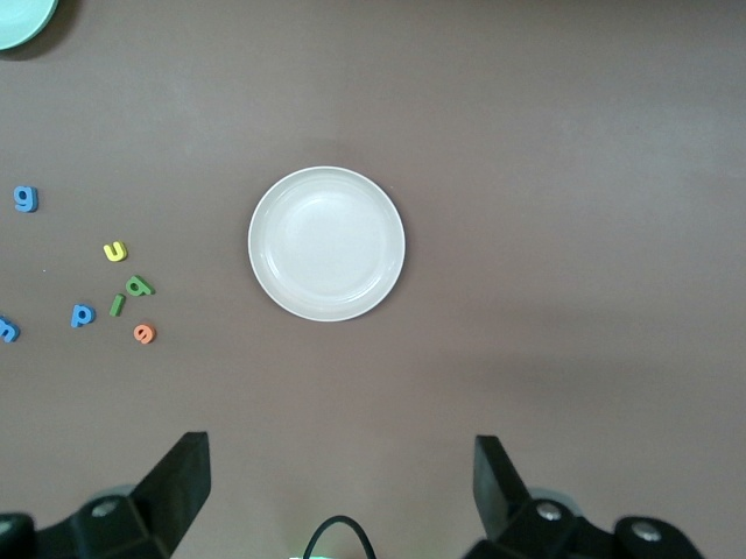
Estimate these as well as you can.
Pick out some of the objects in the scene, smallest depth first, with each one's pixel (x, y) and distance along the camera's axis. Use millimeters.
blue plastic letter: [26, 197]; 585 mm
white plate: [326, 243]; 592 mm
yellow plastic letter: [117, 252]; 597 mm
blue plastic letter: [83, 315]; 618 mm
orange plastic letter: [145, 333]; 618 mm
blue plastic letter: [9, 332]; 622 mm

